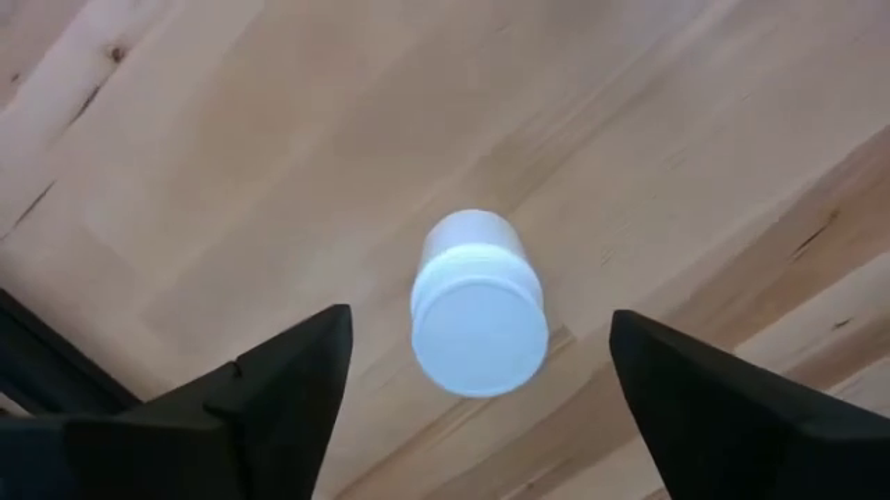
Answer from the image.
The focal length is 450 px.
What is the remaining forward travel for the fingers to reach the white pill bottle?
0.007 m
Please state the horizontal and vertical adjustment that aligns the gripper's axis with the white pill bottle.
0.003 m to the left and 0.003 m up
